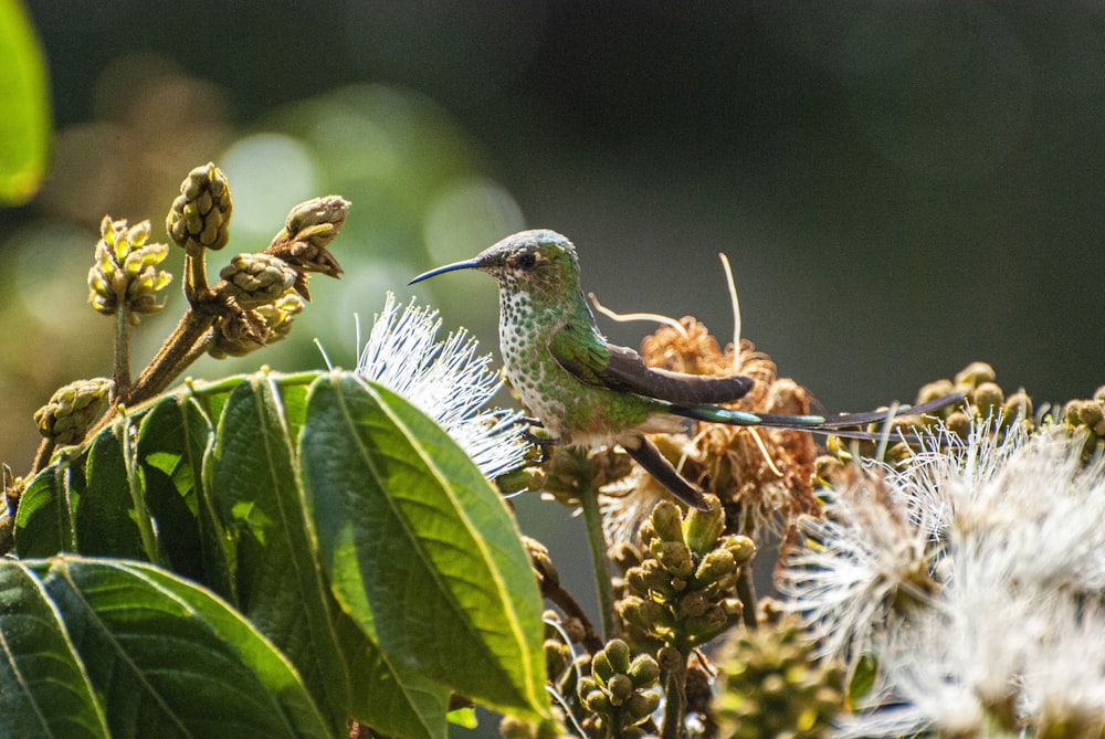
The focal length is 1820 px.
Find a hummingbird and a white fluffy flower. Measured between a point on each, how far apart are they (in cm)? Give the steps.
Hummingbird: pixel (608, 370), depth ~ 44.1 cm
White fluffy flower: pixel (443, 383), depth ~ 40.6 cm
Difference in the image plane ~ 3.8 cm
Depth difference = 44.1 - 40.6 = 3.5 cm
Distance = sqrt(difference in the image plane**2 + depth difference**2) = sqrt(3.8**2 + 3.5**2) = 5.2 cm
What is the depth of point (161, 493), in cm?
34.9
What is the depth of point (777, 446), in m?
0.456
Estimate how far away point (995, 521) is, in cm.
32.8
